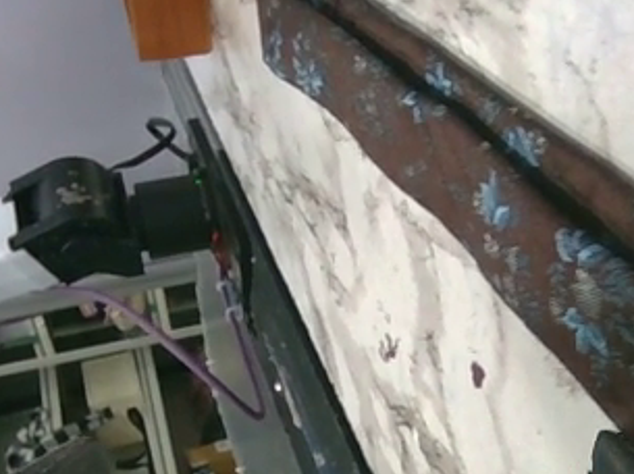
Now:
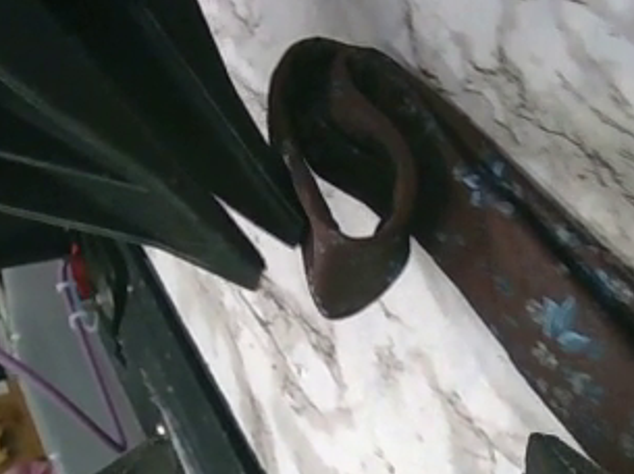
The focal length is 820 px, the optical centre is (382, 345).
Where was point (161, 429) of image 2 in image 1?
[278, 385]
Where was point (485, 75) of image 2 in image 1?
out of view
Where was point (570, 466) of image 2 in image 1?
on the gripper
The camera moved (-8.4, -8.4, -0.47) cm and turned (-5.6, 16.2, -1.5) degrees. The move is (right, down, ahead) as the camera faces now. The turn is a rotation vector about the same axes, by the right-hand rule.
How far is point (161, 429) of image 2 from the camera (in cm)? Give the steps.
Match in image 1: (278, 385)
Lens distortion: small
Corrected for the turn = (278, 385) rotated by (5.6, -16.2, 1.5) degrees = (26, 298)
Shift in x = 26 - 161 = -135 px
Pixels from centre = 26 - 382 = -356 px
Depth = (focal length × move right - pixels from centre × move ahead) / shift = (820 × (-8.4) - (-356) × (-0.47)) / (-135) = (-6888 - 167.32) / (-135) = -7055.32 / (-135) = 52.3 cm
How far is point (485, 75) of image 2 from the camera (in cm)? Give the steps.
Match in image 1: out of view, so can't triangulate
Depth by eye ≈ 20.1 cm
